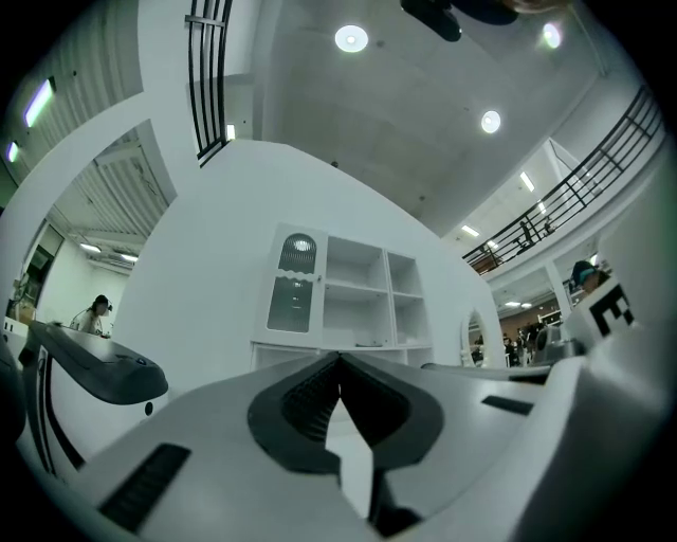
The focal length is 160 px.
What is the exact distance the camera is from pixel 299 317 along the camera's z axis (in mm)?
697

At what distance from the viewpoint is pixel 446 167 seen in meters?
3.286

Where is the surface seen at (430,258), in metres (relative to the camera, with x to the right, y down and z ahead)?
(1.048, -0.138, 1.684)

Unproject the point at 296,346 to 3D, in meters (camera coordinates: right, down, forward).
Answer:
(-0.177, 0.322, 0.628)

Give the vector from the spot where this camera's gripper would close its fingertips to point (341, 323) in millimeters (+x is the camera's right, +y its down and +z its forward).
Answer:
(8, 285, 887)

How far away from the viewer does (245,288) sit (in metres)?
0.931

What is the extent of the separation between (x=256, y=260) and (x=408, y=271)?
113.1 centimetres

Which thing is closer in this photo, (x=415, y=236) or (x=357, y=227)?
(x=357, y=227)

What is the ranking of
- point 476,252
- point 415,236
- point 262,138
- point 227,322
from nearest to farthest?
point 227,322, point 415,236, point 262,138, point 476,252

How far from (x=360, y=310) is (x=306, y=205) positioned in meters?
1.064

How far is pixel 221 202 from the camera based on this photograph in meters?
1.176

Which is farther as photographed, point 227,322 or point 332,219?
point 332,219

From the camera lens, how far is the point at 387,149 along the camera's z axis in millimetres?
3340

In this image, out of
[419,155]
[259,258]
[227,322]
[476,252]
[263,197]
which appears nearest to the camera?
[227,322]

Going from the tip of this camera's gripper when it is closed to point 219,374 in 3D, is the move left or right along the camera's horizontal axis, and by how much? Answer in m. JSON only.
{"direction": "left", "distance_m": 0.661}

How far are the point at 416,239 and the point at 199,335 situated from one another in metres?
2.154

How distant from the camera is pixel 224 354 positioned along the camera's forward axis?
2.382 feet

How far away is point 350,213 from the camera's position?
158.4 centimetres

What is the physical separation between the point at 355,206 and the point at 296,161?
1058 mm

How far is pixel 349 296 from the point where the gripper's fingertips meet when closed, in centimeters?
88.9

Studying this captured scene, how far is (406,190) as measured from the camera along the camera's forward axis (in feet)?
13.579

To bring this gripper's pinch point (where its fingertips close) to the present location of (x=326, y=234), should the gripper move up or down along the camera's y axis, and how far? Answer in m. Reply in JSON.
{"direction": "up", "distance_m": 0.275}

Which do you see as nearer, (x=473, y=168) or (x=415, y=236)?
(x=415, y=236)

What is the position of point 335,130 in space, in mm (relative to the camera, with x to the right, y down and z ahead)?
(-65, -3348, 3092)

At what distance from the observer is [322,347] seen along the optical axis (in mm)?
683

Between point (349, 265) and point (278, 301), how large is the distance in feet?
2.156

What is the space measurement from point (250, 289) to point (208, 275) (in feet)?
1.022
